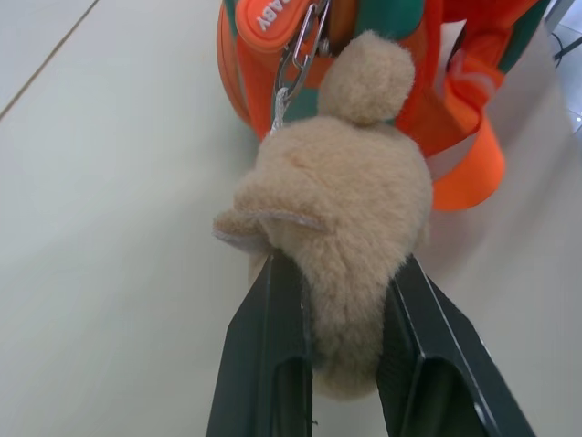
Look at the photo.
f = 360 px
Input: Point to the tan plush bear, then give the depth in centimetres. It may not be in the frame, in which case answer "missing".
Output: x=342, y=237, 6.9 centimeters
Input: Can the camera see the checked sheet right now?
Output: no
